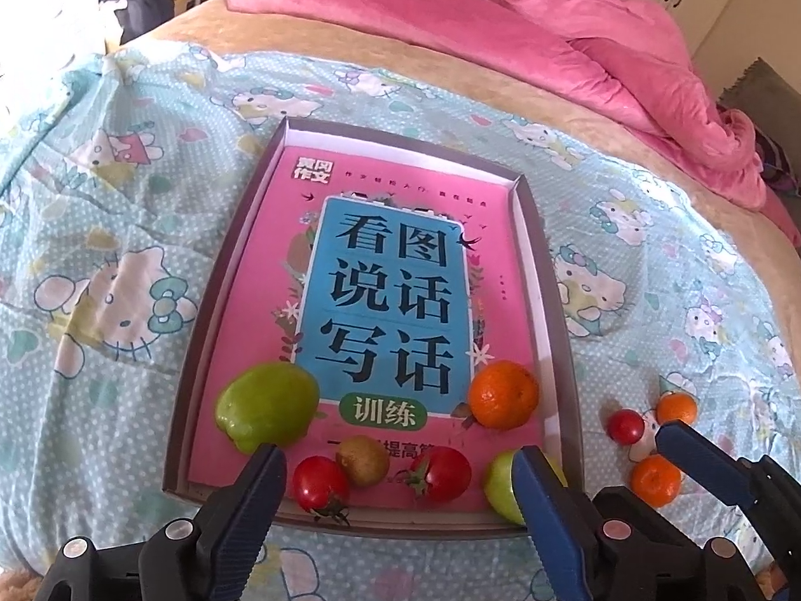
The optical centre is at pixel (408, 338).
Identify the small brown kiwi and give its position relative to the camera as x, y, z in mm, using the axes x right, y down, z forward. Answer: (-20, 54, 186)
